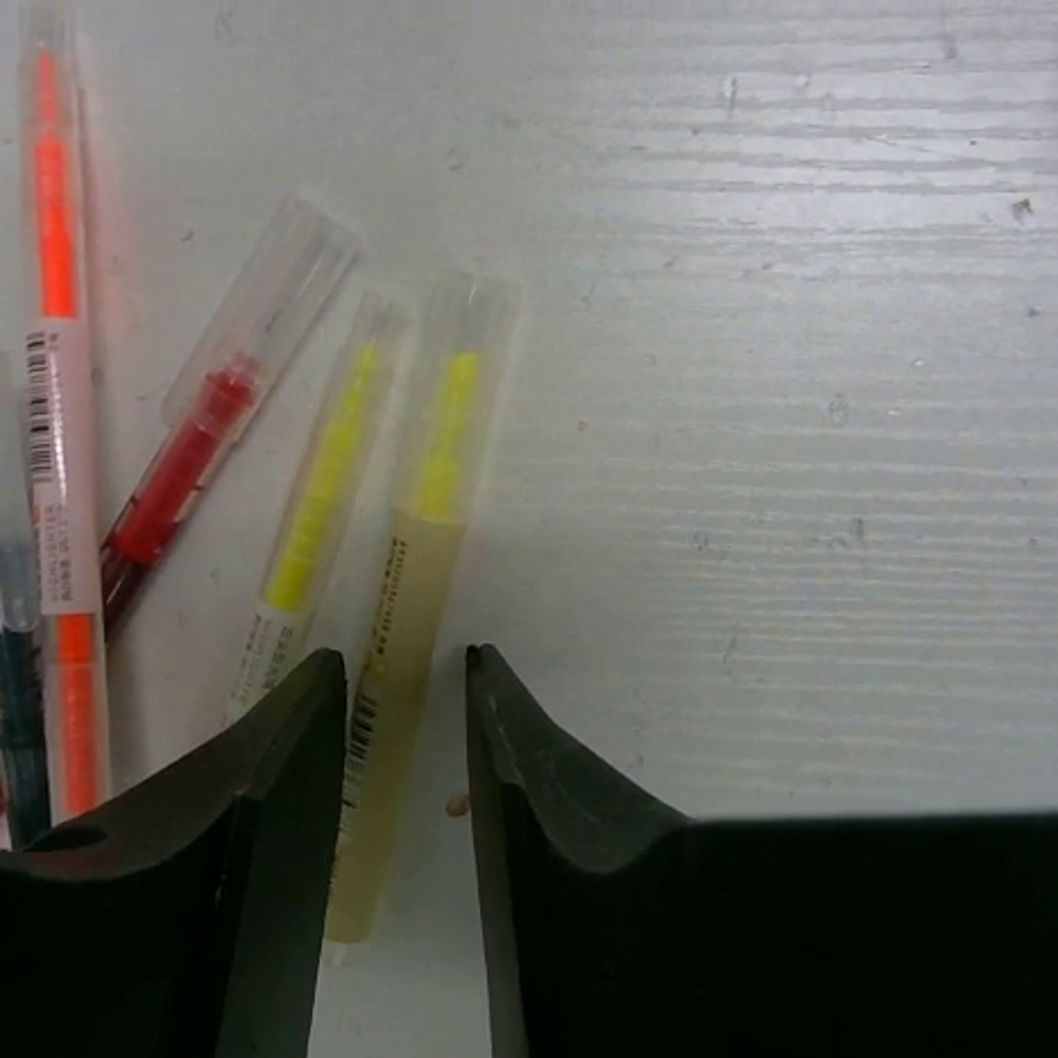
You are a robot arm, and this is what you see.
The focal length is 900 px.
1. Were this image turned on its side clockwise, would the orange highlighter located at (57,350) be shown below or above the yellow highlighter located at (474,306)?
above
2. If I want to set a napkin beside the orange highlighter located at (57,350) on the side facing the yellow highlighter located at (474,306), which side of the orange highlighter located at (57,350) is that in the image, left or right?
right
